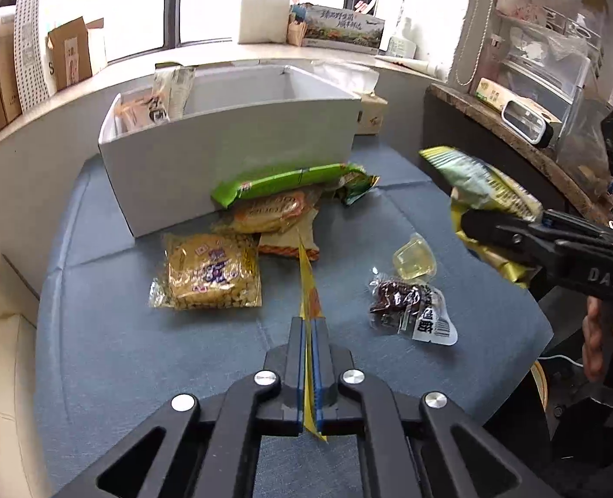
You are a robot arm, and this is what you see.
> Estimate how far the surface at 388,397 lies from the peanut bag seen at 213,272 in the physical scene. Use meters.
About 0.185 m apart.
> distance camera the jelly cup seen at 414,257
Use meters.
Approximately 0.242 m.
> For this image, determine the depth of the peanut bag seen at 213,272. Use meters.
Somewhere near 0.216 m.
> hey which is further back, the white box seen at 235,151 or the surface at 324,461
The white box seen at 235,151 is farther.
> Judging by depth only, is the surface at 388,397 nearer to the viewer than the green packet seen at 287,182? (yes/no)
Yes.
> Is it the surface at 384,166 or the date packet seen at 408,303 that's closer to the camera?
That's the date packet seen at 408,303.
> Seen from the camera, which is farther off, the surface at 489,226 or the blue table seen at 118,346?
The blue table seen at 118,346.
